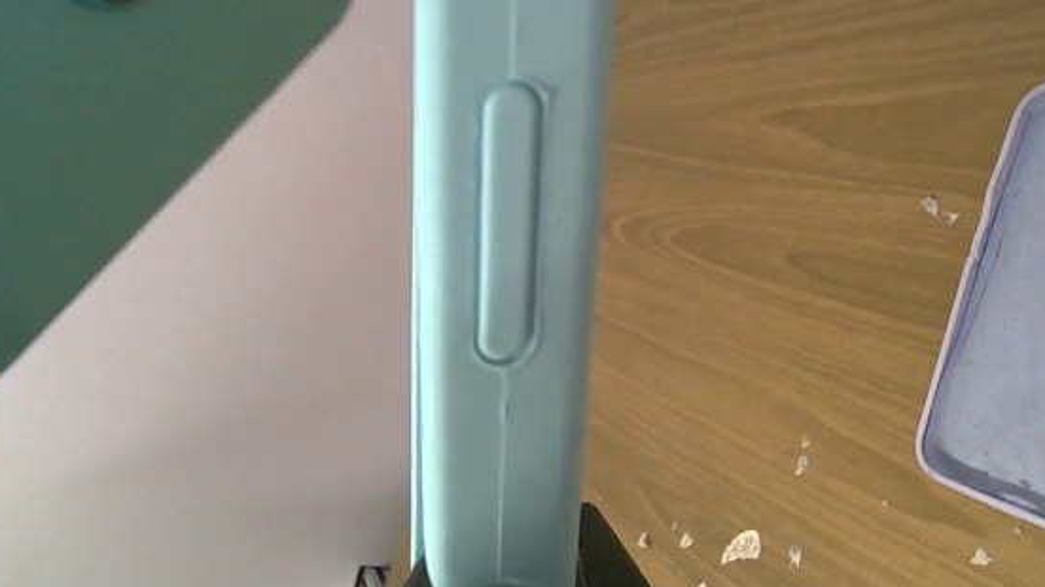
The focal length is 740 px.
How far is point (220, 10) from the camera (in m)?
0.158
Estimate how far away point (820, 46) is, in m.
0.381
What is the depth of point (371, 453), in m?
0.770
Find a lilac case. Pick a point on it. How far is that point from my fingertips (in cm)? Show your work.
Where the fingertips would meet: pixel (525, 545), depth ≈ 9.6 cm
Lilac case: pixel (1021, 430), depth ≈ 25.2 cm
Forward = object depth − fingertip depth = 25.2 − 9.6 = 15.6 cm
Right of the fingertips ≈ 17.1 cm
Down from the fingertips ≈ 1.5 cm
Straight-line distance = √(forward² + right² + down²) = √(15.6² + 17.1² + 1.5²) = 23.2 cm
